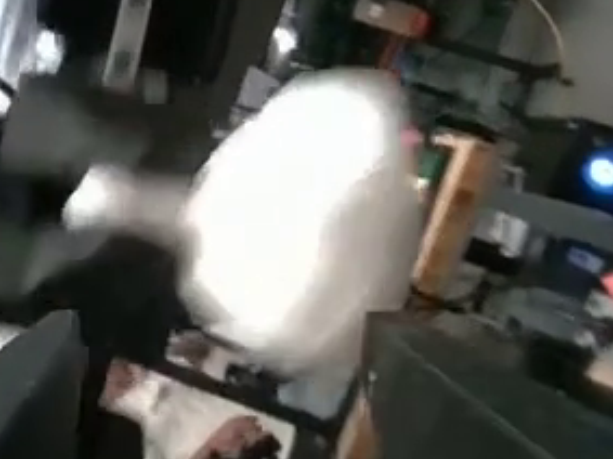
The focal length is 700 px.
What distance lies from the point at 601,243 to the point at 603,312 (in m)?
0.97

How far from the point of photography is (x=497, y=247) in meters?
2.93

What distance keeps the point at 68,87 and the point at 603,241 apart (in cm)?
152.4

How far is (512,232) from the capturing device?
2.94m

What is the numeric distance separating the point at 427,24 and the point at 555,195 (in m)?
2.44

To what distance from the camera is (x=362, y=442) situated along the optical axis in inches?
66.09

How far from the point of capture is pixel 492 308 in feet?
9.52

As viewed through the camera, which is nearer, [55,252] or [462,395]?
[462,395]

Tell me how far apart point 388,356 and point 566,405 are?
0.086 feet

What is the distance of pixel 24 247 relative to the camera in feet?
0.58

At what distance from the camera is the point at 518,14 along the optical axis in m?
4.54

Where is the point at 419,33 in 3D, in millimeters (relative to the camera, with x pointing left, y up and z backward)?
(-626, 1140, -4287)

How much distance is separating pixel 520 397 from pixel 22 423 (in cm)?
5.4

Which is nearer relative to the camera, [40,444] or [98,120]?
[40,444]

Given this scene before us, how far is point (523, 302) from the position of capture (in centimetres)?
268.8

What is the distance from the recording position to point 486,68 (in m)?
4.48

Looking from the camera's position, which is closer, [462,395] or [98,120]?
[462,395]

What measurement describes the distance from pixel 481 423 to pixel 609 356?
55.4 centimetres

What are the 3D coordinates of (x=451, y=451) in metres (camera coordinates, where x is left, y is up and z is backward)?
(-0.016, -0.026, -0.086)

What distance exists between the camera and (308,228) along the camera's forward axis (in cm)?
13.8

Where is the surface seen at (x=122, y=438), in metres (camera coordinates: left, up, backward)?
(0.058, -0.066, -0.215)
